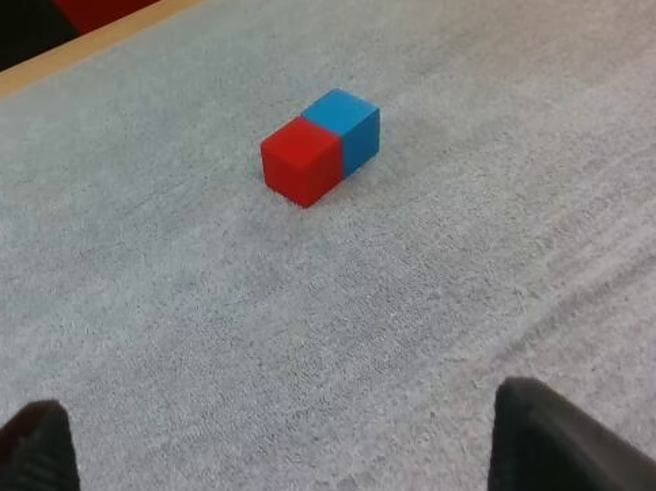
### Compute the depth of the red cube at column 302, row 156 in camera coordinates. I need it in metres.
0.544

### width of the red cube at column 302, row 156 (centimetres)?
5.7

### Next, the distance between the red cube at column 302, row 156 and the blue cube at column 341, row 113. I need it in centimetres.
5.1

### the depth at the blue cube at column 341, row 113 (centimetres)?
57.1

